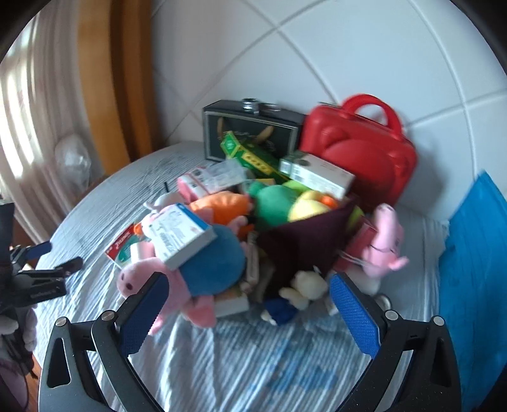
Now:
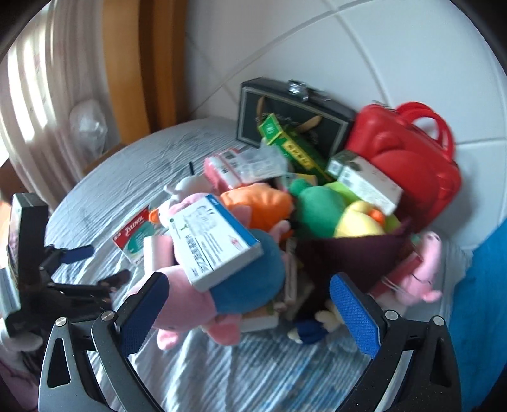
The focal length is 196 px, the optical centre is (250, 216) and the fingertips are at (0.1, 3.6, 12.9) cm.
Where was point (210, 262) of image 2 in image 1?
[176, 245]
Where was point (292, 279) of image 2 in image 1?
[254, 262]
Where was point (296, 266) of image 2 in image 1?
[258, 253]
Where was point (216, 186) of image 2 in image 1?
[189, 200]
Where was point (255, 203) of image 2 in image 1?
[216, 206]
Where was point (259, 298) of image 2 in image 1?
[222, 277]
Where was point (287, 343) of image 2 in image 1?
[264, 326]
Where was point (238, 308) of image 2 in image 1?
[207, 288]
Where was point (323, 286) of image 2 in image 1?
[282, 265]
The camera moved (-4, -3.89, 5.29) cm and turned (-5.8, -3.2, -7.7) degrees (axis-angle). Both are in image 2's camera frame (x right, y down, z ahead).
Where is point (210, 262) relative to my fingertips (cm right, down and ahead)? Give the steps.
Same point in image 1: (176, 245)
Lens distortion: small
Without the rotation = (176, 245) rotated by (5.8, 3.2, 7.7) degrees = (187, 215)
Shift in y = 215 − 262 = -47 px
Pixels from centre = 215 − 216 = -1 px
Depth = (focal length × move down − pixels from centre × move ahead) / shift = (196 × (-3.89) − (-1) × 5.29) / (-47) = (-762.44 − (-5.29)) / (-47) = -757.15 / (-47) = 16.1 cm
Right of the camera ≈ -3.4 cm
Down from the camera ≈ 3.9 cm
Offset = (right, down, depth) − fingertips = (-3.4, 3.9, 16.1) − (0.1, 3.6, 12.9) = (-3.5, 0.3, 3.2) cm
Would the fingertips close on that exact spot? no
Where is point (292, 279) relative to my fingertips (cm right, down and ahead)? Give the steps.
Same point in image 1: (254, 262)
Lens distortion: small
Without the rotation = (254, 262) rotated by (5.8, 3.2, 7.7) degrees = (260, 242)
Shift in y = 242 − 279 = -37 px
Pixels from centre = 242 − 216 = 26 px
Depth = (focal length × move down − pixels from centre × move ahead) / shift = (196 × (-3.89) − 26 × 5.29) / (-37) = (-762.44 − 137.54) / (-37) = -899.98 / (-37) = 24.3 cm
Right of the camera ≈ 5.6 cm
Down from the camera ≈ 8.2 cm
Offset = (right, down, depth) − fingertips = (5.6, 8.2, 24.3) − (0.1, 3.6, 12.9) = (5.5, 4.6, 11.4) cm
Would the fingertips close on that exact spot? no
